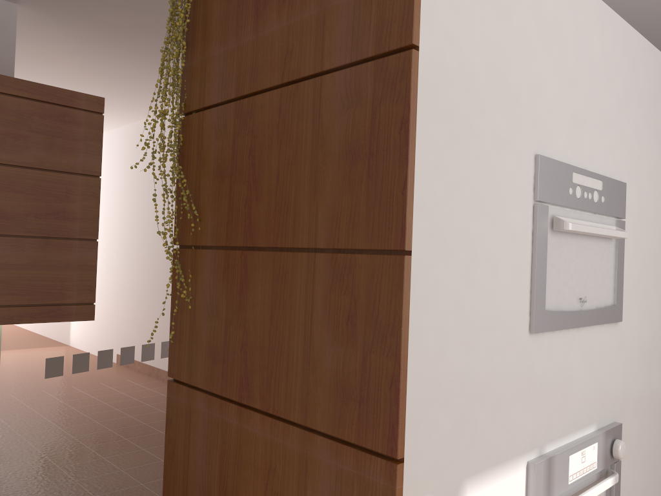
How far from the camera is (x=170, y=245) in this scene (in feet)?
17.2

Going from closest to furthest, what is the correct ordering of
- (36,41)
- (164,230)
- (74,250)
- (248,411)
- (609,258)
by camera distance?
(248,411)
(609,258)
(74,250)
(36,41)
(164,230)

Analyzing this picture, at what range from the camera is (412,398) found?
1122 millimetres

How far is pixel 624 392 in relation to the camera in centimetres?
192

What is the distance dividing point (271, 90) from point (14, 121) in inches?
75.9

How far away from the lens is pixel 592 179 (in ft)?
5.54

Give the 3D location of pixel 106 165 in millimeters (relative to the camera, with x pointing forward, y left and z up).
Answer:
(6354, 2483, 914)

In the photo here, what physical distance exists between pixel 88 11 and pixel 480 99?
2.72 m

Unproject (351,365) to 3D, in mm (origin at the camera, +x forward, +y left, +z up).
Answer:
(1190, -44, -245)

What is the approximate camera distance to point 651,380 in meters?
2.11

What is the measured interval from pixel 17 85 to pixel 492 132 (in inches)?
96.8

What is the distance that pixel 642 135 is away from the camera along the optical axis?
79.1 inches

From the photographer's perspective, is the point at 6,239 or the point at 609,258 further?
the point at 6,239

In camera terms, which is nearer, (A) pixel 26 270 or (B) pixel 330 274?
(B) pixel 330 274

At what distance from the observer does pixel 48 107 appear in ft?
9.48

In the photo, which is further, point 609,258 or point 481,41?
point 609,258

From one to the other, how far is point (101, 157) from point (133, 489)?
67.8 inches

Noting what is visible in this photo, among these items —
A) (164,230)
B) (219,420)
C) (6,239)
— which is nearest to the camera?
(219,420)

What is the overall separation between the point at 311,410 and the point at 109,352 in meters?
3.55

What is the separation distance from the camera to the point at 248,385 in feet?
4.74

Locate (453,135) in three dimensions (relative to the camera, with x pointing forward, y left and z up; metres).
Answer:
(1.21, -0.26, 0.24)

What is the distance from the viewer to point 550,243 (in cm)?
151

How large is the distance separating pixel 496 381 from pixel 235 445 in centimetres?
67
